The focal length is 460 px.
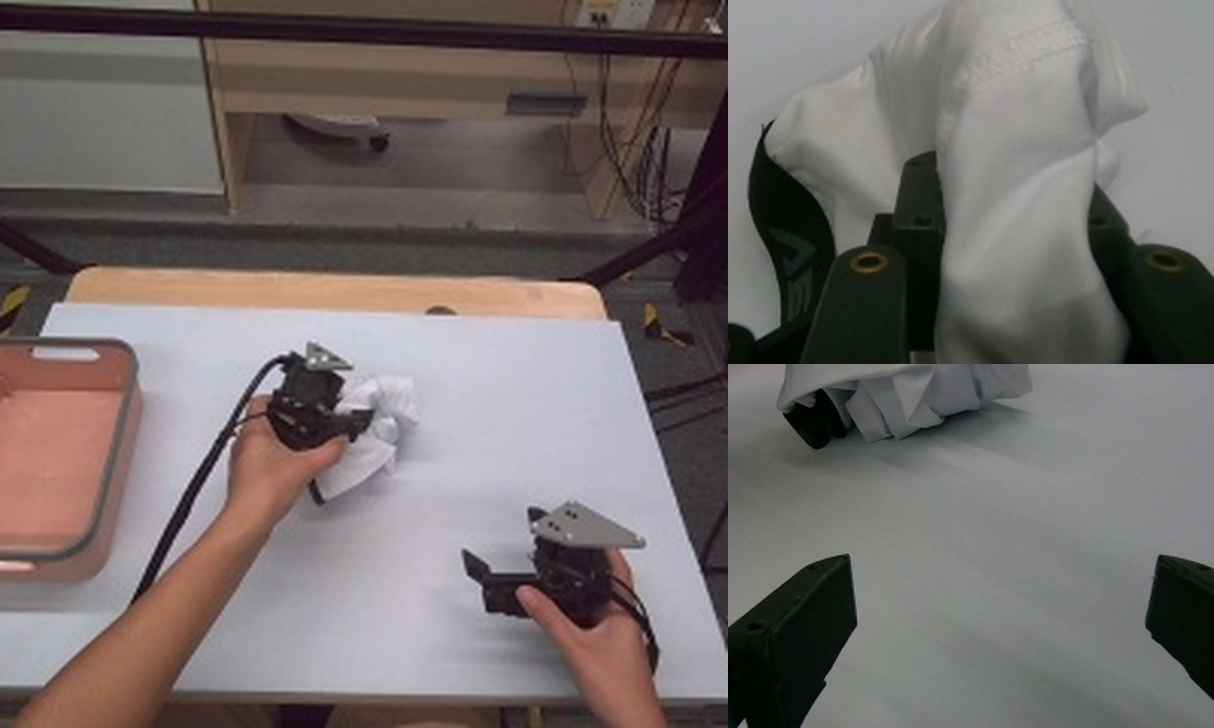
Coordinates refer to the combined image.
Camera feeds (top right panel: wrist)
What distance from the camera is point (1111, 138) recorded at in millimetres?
216

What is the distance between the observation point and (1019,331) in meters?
0.073

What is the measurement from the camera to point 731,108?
188 mm

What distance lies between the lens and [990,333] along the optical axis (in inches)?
2.90

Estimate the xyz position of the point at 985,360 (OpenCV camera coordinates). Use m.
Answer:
(0.002, 0.029, 0.076)

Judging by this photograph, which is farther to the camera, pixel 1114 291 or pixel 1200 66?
pixel 1200 66

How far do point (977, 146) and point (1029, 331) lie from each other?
0.031m

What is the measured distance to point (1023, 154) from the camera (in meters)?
0.081

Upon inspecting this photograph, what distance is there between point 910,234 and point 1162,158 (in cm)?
16.9

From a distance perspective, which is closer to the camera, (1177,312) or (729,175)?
(1177,312)

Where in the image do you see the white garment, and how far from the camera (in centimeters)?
(1021, 123), 8.0 centimeters

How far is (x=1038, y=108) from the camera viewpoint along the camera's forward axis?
8.0 centimetres

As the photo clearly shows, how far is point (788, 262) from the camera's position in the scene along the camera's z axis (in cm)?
15.7

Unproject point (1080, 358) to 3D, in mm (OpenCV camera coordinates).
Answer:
(16, 26, 71)

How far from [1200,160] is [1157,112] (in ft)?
0.099

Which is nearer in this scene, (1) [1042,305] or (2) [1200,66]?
(1) [1042,305]

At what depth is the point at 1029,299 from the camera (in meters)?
0.074

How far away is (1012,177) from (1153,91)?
0.598ft
